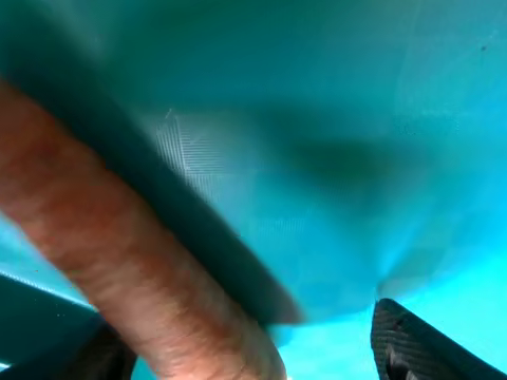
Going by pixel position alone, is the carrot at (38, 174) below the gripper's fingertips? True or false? false
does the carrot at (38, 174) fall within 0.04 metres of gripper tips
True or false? false
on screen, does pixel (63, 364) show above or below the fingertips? below
